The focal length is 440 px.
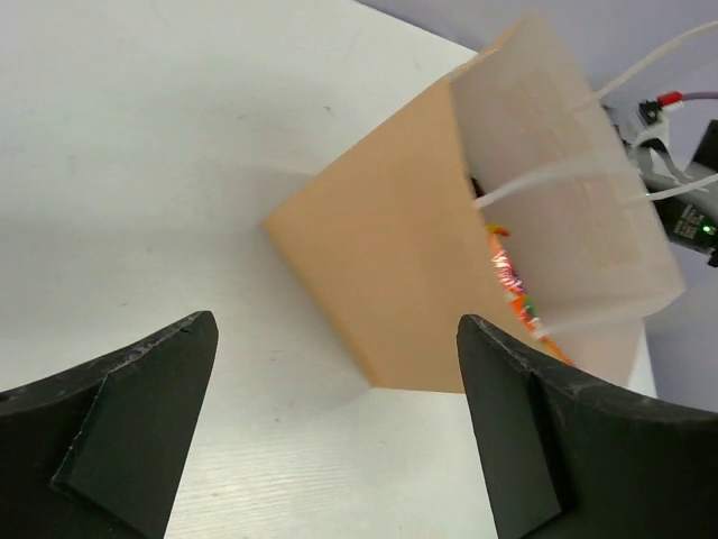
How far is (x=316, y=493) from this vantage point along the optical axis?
411 millimetres

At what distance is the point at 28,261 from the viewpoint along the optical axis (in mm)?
338

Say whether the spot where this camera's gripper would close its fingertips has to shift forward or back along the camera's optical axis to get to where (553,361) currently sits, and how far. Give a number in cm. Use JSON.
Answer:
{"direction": "back", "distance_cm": 5.0}

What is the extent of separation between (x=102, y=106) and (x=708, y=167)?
55.5 centimetres

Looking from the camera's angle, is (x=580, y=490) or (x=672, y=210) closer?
(x=580, y=490)

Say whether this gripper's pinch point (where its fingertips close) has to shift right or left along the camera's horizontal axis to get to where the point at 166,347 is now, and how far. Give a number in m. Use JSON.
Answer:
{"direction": "left", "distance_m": 0.042}

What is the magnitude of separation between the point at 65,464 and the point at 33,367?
1.039 feet

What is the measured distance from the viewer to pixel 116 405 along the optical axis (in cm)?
8.9

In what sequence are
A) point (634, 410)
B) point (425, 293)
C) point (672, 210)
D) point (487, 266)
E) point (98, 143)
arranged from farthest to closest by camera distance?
point (672, 210), point (98, 143), point (425, 293), point (487, 266), point (634, 410)

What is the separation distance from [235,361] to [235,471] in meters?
0.09

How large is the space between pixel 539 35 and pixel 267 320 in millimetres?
316

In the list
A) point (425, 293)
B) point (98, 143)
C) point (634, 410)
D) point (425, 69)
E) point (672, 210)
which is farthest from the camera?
point (425, 69)

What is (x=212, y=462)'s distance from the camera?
0.37 m

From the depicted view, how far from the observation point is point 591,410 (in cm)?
6.8

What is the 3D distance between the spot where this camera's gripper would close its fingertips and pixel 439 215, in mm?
126

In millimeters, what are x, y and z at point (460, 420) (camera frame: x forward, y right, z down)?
(512, 128, 171)

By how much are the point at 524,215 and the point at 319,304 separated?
212 mm

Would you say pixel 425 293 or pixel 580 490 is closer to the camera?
pixel 580 490

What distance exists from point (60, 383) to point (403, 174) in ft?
0.68

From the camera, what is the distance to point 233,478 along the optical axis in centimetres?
37.8

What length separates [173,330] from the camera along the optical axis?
12.1 centimetres

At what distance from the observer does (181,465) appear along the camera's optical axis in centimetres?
12.3

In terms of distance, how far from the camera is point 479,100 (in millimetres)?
334

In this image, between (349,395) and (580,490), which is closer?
(580,490)

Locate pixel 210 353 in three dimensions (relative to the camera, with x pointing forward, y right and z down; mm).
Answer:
(148, -47, 27)

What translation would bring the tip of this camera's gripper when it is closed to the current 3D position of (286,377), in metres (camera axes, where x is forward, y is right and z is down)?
(0.270, -0.055, 0.082)

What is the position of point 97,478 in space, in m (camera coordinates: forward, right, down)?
(0.083, -0.048, 0.039)
